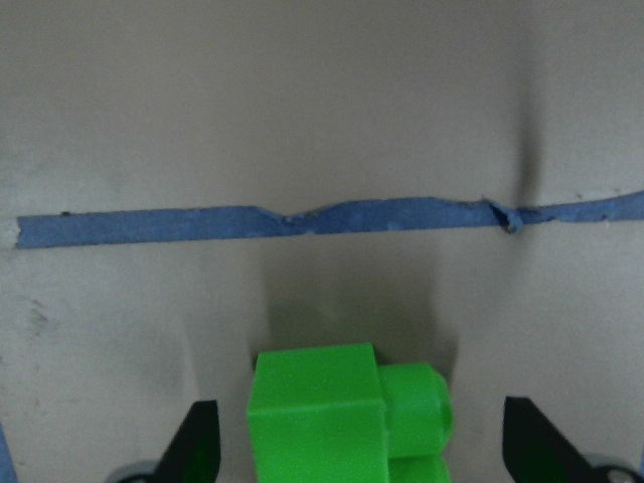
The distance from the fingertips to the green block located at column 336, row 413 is 3.7 cm.
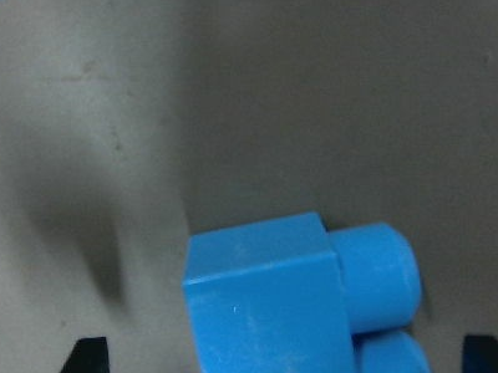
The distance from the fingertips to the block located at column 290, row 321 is 2.5 cm.
